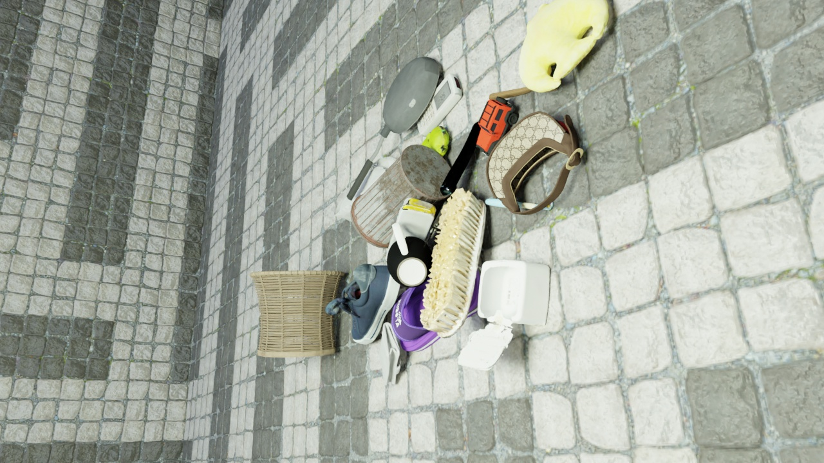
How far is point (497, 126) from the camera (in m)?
0.999
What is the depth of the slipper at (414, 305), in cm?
107.9
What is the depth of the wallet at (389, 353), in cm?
118.0
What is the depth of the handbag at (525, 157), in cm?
90.8
